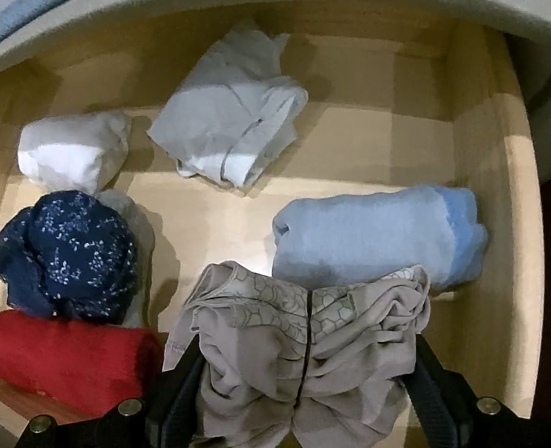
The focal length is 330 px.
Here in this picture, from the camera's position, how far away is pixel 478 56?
142mm

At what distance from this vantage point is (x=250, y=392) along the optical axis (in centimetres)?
8.5

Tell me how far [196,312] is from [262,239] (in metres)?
0.098

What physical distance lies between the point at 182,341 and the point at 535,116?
183 millimetres

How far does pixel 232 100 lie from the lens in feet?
0.606

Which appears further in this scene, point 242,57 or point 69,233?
point 242,57

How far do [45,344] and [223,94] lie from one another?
0.170 metres

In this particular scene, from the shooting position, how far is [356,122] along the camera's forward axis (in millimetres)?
205

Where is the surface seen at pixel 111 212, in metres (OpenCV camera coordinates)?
(-0.087, -0.008, 0.162)

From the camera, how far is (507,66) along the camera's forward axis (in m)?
0.122

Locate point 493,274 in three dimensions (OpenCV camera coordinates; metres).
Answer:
(0.093, 0.020, 0.119)

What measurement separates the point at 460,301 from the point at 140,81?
0.283 metres

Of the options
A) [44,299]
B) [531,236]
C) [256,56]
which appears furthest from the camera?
[256,56]

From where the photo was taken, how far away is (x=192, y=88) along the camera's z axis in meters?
0.191

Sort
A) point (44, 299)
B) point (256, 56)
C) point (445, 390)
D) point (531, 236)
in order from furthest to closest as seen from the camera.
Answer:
point (256, 56) > point (44, 299) > point (531, 236) > point (445, 390)

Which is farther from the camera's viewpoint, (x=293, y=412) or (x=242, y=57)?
(x=242, y=57)

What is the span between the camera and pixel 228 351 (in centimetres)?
8.7

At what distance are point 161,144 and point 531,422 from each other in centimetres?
22.5

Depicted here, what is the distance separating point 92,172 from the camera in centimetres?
19.0

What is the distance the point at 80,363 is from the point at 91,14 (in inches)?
6.03

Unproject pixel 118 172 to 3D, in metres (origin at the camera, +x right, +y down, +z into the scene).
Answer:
(-0.115, -0.039, 0.225)

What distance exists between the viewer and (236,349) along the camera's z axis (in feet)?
0.284
